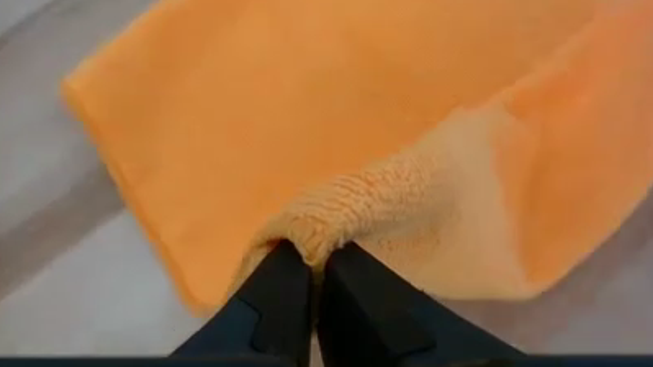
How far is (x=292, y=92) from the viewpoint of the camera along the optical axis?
0.282m

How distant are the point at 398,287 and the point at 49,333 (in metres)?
0.213

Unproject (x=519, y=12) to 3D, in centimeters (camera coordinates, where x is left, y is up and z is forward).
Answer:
(-10.8, 9.7, 31.0)

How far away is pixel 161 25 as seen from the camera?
277 mm

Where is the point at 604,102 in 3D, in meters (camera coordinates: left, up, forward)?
(-0.107, 0.032, 0.220)

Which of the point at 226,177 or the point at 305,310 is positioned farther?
the point at 226,177

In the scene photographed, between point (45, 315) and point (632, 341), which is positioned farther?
point (632, 341)

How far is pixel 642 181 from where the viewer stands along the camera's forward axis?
21.7cm

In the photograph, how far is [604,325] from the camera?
26.2 cm

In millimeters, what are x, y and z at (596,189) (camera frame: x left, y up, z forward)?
(-101, -2, 214)

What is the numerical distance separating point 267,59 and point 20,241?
0.516 feet

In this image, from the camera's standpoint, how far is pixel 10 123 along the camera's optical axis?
10.24 inches

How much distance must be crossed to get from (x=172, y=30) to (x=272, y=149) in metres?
0.087

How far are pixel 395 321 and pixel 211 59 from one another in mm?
239

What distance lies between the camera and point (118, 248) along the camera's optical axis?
24.7 centimetres

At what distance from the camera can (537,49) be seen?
303mm

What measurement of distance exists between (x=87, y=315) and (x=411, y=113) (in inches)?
7.46

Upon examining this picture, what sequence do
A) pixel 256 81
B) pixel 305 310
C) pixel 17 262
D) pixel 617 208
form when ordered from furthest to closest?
pixel 256 81 → pixel 17 262 → pixel 617 208 → pixel 305 310

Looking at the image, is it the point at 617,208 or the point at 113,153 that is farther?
the point at 113,153

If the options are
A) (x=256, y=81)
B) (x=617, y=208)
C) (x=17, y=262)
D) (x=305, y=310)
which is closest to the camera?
(x=305, y=310)

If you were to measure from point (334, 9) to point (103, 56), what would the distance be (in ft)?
0.431

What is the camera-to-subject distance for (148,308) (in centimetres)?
24.1

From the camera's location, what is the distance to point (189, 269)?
0.247 m
